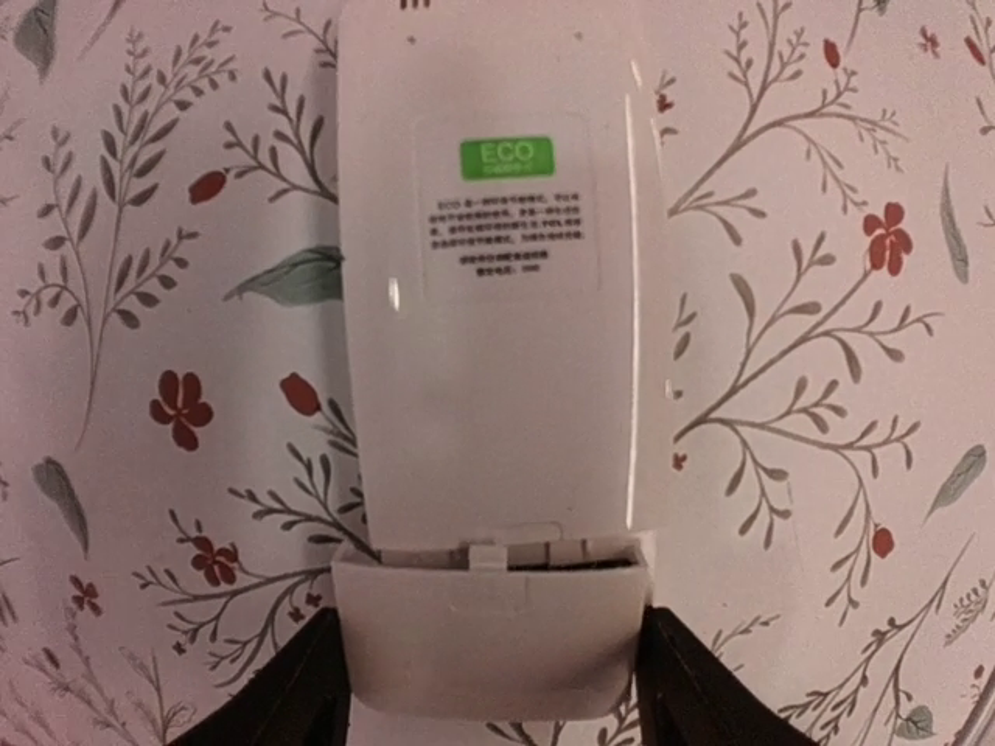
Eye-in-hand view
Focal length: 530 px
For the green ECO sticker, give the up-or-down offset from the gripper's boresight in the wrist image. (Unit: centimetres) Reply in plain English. The vertical component of the green ECO sticker's offset from the gripper axis, in the wrist image, is 8.3 cm up.
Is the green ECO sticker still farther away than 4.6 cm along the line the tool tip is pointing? no
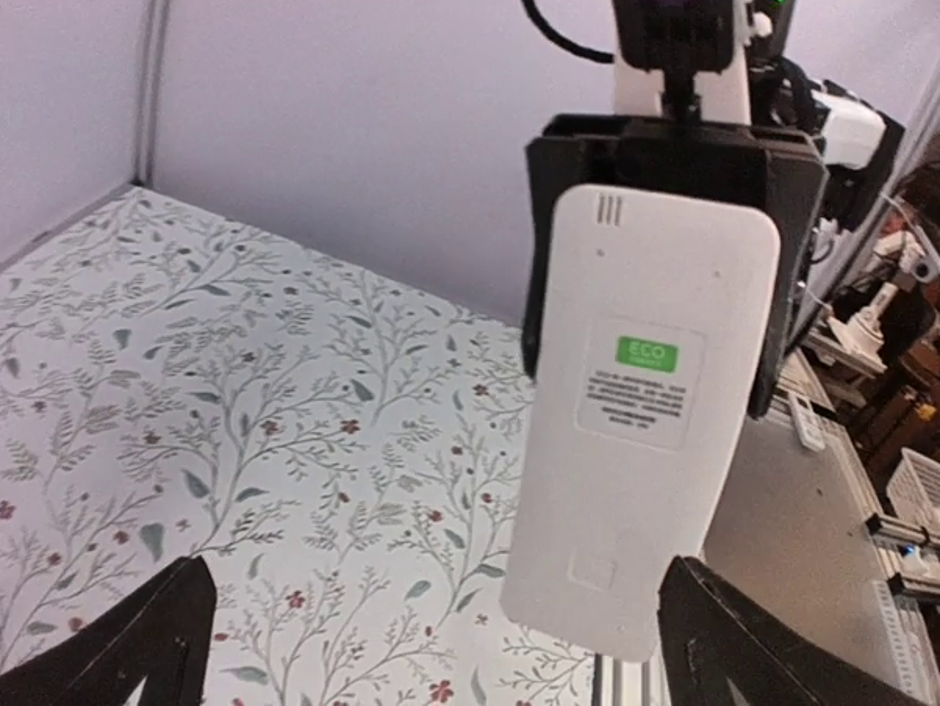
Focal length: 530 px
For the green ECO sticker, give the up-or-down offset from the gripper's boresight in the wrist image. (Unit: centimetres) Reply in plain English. The vertical component of the green ECO sticker's offset from the gripper axis, in the wrist image, is 3.0 cm up.
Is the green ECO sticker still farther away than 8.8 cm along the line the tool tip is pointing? no
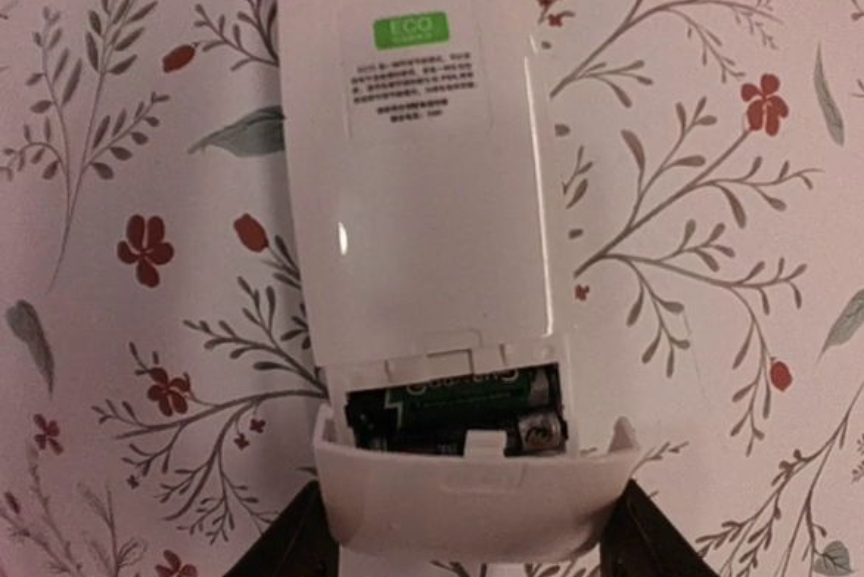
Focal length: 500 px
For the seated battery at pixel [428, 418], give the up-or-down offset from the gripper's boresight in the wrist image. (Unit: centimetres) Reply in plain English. The vertical component of the seated battery at pixel [428, 418]'s offset from the gripper axis, in the wrist image, is 1.3 cm up.
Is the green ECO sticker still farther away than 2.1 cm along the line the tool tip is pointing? yes
